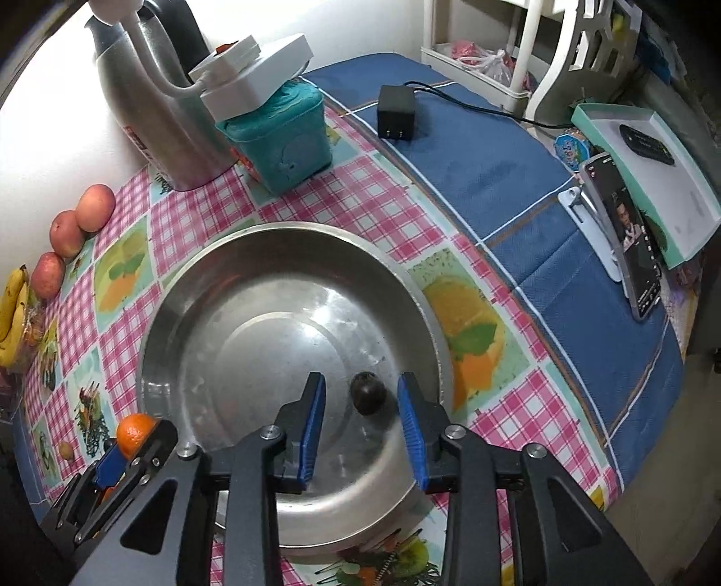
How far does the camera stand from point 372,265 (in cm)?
18.0

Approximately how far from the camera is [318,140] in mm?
209

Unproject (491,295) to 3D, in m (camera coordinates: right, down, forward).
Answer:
(0.102, -0.011, 0.196)

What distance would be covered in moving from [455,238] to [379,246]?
0.209 feet

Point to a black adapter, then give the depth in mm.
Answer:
(396, 113), 218 mm

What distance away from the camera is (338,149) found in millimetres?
254

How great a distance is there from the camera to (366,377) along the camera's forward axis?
17.1cm

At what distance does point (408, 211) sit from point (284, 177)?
0.370 feet

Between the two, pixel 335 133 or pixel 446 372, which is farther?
pixel 335 133

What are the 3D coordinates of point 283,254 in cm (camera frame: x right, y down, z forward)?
(-5.7, -4.2, 20.1)

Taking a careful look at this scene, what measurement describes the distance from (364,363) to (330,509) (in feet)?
0.357

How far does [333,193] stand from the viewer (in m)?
0.236

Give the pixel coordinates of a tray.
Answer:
[648,180]

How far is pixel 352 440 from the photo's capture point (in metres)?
0.175

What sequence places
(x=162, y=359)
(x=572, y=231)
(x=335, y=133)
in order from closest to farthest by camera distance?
(x=162, y=359) < (x=572, y=231) < (x=335, y=133)

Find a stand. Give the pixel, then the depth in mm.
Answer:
(591, 231), 205 mm

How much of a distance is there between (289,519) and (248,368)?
11.8cm

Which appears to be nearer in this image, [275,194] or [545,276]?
[545,276]

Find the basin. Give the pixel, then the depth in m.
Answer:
(289, 235), 0.191 m

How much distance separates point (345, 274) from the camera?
0.646 feet

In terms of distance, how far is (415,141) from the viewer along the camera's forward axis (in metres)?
0.249
